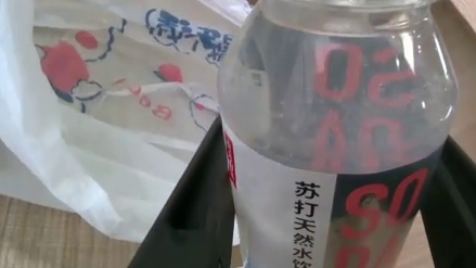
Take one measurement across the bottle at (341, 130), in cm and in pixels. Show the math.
Real size ≈ 5.3 cm
Opposite edges: (222, 124), (446, 136)
Size in the image = √((446 - 222)² + (136 - 124)²) = 224 px
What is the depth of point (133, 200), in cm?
22.6
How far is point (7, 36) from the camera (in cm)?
18.0
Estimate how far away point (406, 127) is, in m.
0.076
